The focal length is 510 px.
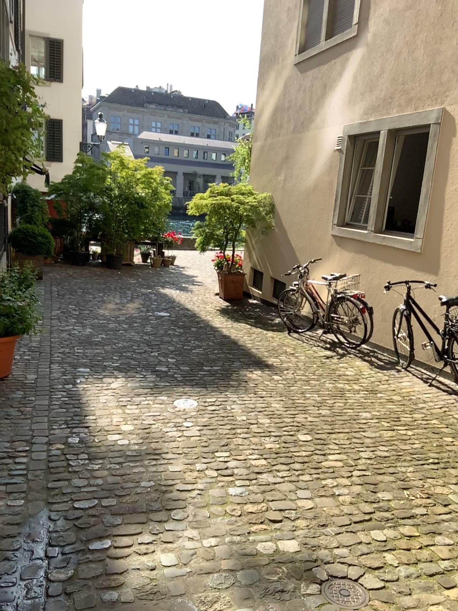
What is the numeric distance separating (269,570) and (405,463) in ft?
4.81

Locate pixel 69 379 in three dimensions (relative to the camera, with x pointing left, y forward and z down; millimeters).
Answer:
(1386, 4383, 653)

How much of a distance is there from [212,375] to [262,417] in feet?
3.81

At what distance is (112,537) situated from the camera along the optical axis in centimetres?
229

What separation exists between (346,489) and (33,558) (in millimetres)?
1645

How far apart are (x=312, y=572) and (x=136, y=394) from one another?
7.69ft

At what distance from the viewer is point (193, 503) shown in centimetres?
260

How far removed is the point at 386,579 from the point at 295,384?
2.61 metres

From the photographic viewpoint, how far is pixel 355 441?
3514 millimetres

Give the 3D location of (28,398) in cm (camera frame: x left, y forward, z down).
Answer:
(154, 389, 73)

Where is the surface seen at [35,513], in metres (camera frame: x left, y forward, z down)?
(0.93, 2.43, 1.00)

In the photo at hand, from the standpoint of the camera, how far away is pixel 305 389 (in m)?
4.58

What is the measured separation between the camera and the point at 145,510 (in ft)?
8.21

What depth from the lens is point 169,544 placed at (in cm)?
227

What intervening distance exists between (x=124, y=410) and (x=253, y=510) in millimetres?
1522

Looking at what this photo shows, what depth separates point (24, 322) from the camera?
4.47m

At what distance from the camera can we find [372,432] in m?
3.70

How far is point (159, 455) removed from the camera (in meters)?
3.09
